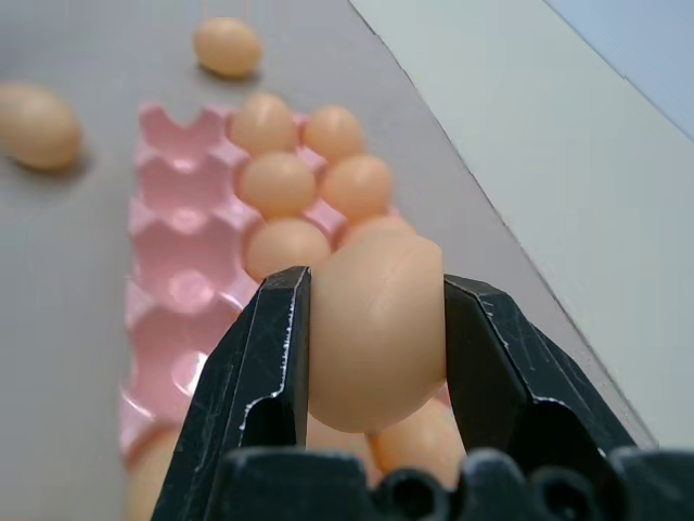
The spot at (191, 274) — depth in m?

0.205 metres

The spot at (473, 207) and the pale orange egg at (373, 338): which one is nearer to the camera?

the pale orange egg at (373, 338)

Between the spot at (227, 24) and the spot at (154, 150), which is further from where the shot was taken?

the spot at (227, 24)

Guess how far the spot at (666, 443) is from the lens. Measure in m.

0.236 metres

